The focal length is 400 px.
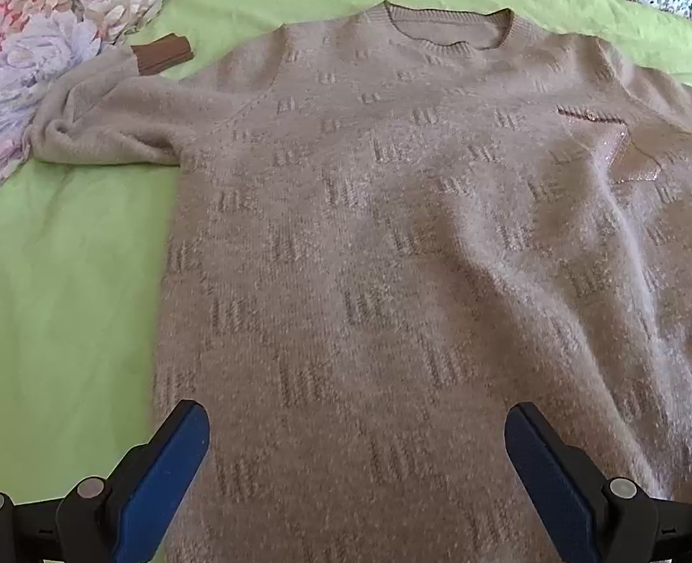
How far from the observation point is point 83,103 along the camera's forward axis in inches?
12.15

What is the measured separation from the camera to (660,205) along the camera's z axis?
0.23 m

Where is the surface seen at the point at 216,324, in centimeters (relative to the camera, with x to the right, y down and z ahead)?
(-6.3, 2.1, 18.4)

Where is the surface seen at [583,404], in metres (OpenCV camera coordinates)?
(0.102, 0.052, 0.142)

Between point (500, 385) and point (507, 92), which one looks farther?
point (507, 92)

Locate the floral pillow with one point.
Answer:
(36, 49)

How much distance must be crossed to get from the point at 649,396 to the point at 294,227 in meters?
0.21

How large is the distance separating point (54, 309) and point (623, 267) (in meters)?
0.34

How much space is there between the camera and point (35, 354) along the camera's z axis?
0.592ft

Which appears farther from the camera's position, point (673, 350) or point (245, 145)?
point (245, 145)

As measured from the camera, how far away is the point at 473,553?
0.399 ft

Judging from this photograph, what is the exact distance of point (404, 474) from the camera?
144 mm

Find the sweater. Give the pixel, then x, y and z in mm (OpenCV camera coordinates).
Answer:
(429, 262), at (43, -10, 200)

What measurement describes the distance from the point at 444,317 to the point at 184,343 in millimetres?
125

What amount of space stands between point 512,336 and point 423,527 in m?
0.09

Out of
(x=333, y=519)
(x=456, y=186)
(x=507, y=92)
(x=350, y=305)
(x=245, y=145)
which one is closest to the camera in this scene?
(x=333, y=519)

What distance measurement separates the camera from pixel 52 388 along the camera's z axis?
16.9cm

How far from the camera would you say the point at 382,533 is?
13.1 cm

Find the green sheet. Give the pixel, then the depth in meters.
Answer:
[36, 313], 0.196 meters

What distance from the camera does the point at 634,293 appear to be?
17.8 centimetres
